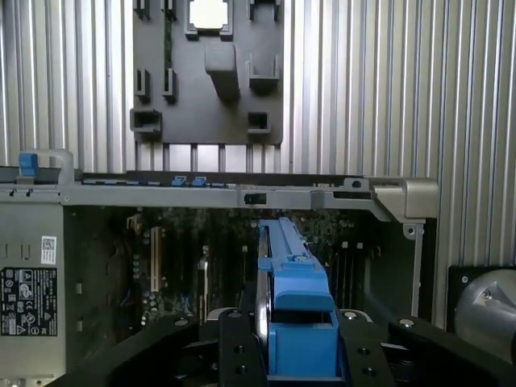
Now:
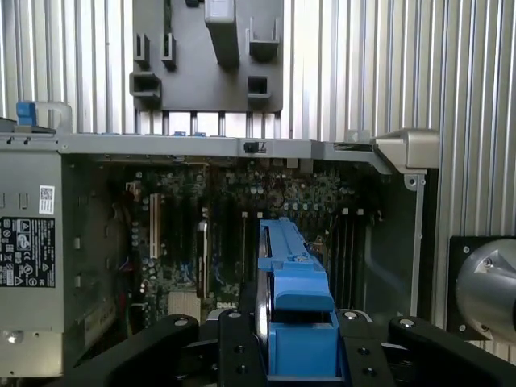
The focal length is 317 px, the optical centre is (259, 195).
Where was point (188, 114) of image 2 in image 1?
[188, 146]
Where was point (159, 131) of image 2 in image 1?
[159, 163]
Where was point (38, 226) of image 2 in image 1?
[40, 275]
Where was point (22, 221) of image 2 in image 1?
[25, 271]
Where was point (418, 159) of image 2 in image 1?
[417, 209]
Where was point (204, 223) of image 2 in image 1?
[204, 262]
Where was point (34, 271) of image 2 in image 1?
[36, 320]
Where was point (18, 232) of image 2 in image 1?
[21, 282]
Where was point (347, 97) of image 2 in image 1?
[346, 129]
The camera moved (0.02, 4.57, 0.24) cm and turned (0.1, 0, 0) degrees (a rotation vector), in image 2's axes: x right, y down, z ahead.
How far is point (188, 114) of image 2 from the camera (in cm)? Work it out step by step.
Same point in image 1: (188, 146)
Lens distortion: small
Without the rotation = (188, 146) rotated by (-0.1, 0, 0) degrees = (188, 147)
Disparity in y = 147 − 114 = 33 px
Pixels from centre = 147 − 195 = -48 px
Depth = (focal length × move down − pixels from centre × move ahead) ÷ disparity = (317 × 4.57 − (-48) × 0.24) ÷ 33 = (1448.69 − (-11.52)) ÷ 33 = 1460.21 ÷ 33 = 44.2 cm
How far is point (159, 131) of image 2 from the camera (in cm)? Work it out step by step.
Same point in image 1: (159, 163)
Lens distortion: small
Without the rotation = (159, 163) rotated by (-0.1, 0, 0) degrees = (159, 164)
Disparity in y = 164 − 131 = 33 px
Pixels from centre = 164 − 195 = -31 px
Depth = (focal length × move down − pixels from centre × move ahead) ÷ disparity = (317 × 4.57 − (-31) × 0.24) ÷ 33 = (1448.69 − (-7.44)) ÷ 33 = 1456.13 ÷ 33 = 44.1 cm
